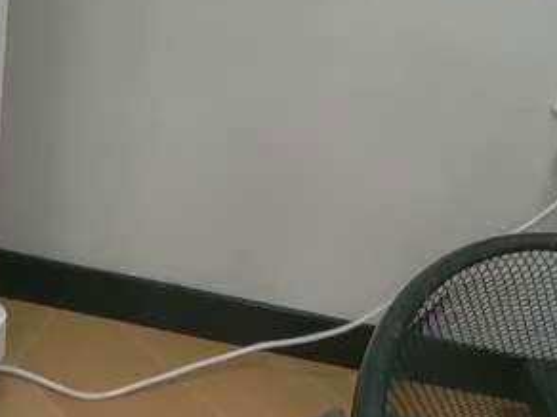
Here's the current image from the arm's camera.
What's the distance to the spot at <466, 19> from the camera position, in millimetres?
It's about 775 millimetres away.

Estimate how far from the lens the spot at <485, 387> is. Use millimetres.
The depth is 884 millimetres.

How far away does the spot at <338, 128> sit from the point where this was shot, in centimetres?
82.1 centimetres, roughly.

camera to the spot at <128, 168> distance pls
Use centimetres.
Close to 85.3 centimetres.

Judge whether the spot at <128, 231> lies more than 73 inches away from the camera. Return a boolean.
False

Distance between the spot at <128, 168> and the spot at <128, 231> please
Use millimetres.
approx 75 millimetres

